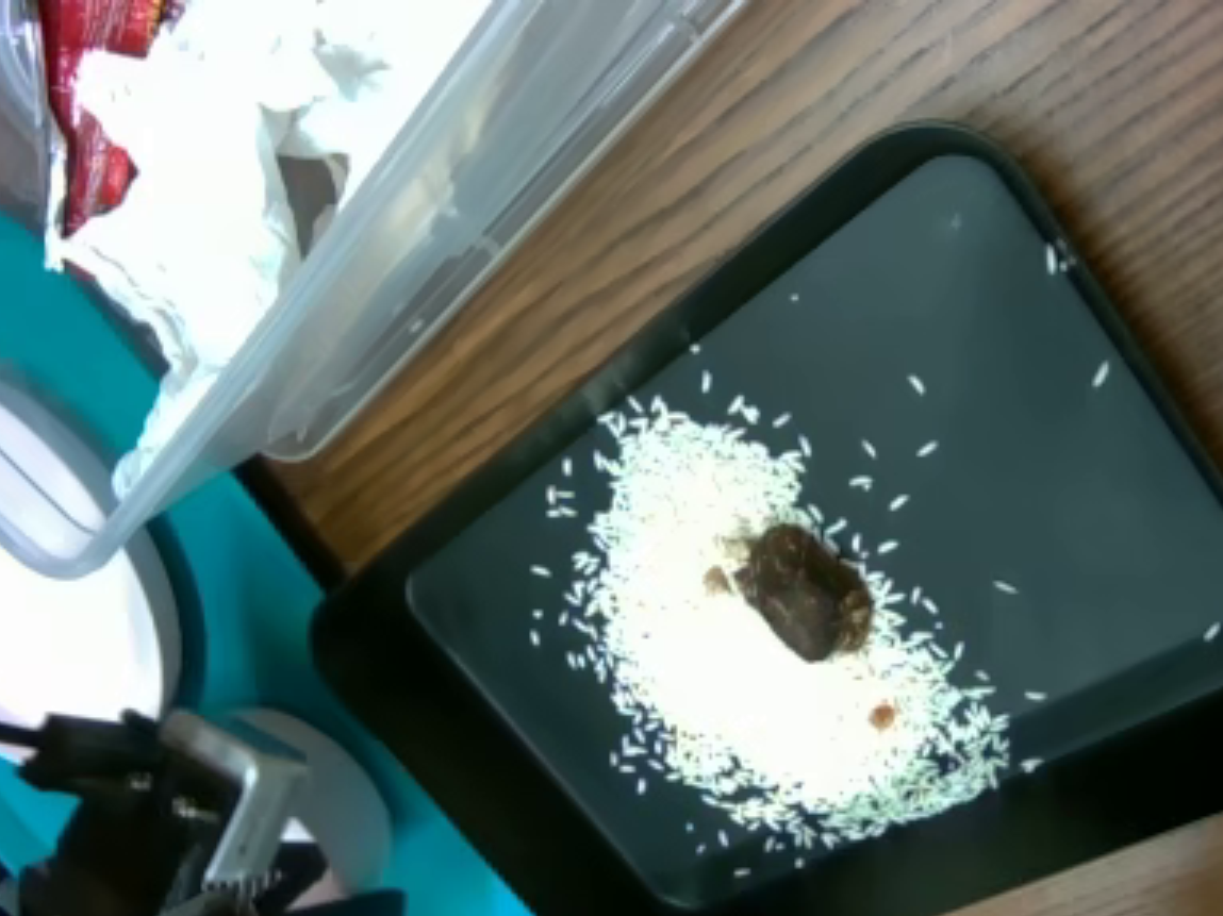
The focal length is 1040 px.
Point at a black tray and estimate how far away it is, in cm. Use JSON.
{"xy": [911, 276], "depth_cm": 26.9}
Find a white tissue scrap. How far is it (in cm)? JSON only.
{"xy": [273, 78], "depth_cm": 25.8}
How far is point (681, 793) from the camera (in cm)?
37.1
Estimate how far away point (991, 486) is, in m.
0.286
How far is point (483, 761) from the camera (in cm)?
37.6
